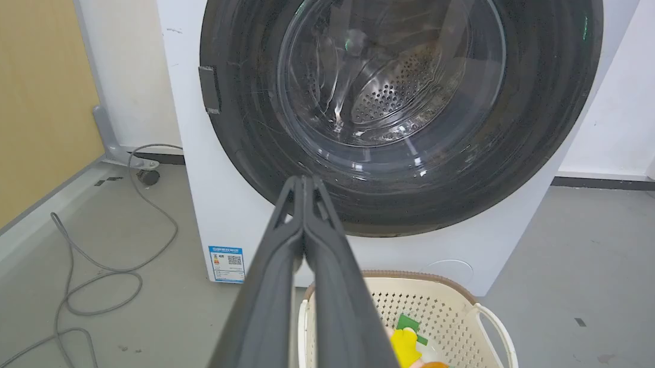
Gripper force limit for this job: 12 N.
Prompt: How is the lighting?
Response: Bright and even

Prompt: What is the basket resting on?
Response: It is resting on a smooth grey floor.

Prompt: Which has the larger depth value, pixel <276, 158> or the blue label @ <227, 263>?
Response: My answer is the blue label @ <227, 263>.

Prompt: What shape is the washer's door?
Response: Round

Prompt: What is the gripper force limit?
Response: 12 N

